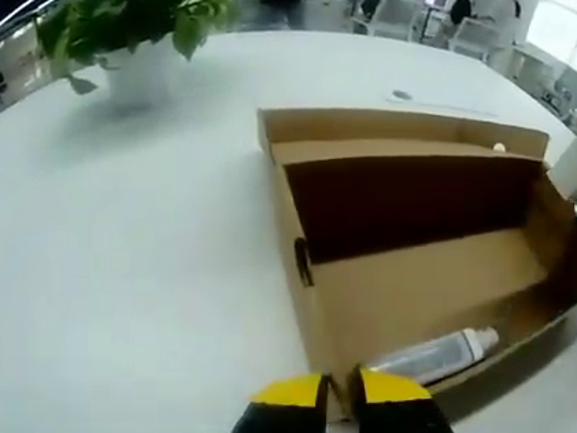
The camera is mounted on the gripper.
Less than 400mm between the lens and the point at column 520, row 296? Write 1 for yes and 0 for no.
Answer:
1
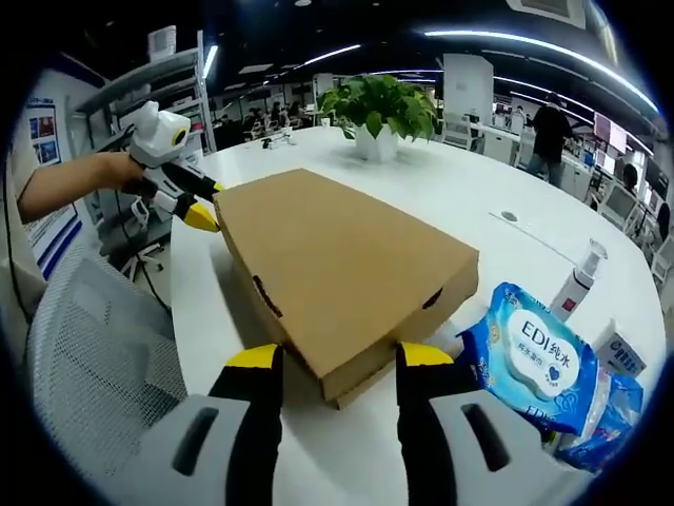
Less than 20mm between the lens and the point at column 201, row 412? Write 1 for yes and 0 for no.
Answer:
0
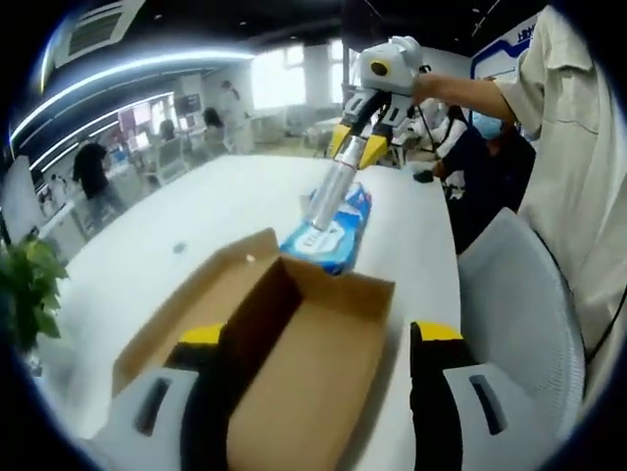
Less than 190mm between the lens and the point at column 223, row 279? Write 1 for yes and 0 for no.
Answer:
0
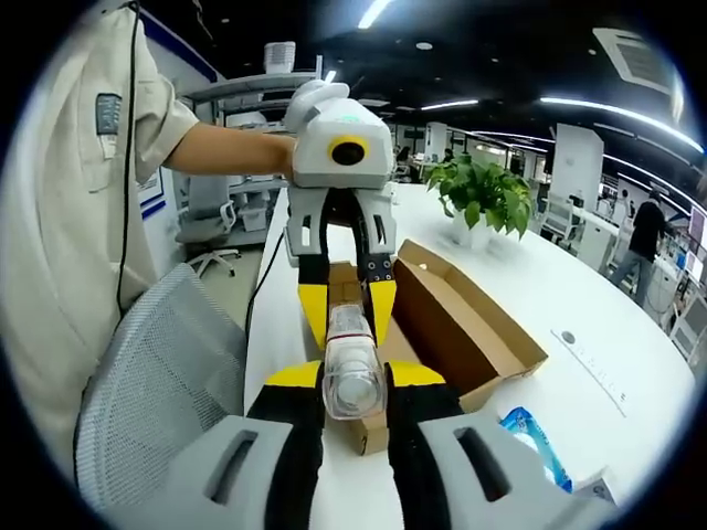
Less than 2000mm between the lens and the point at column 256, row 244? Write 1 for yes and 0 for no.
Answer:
0
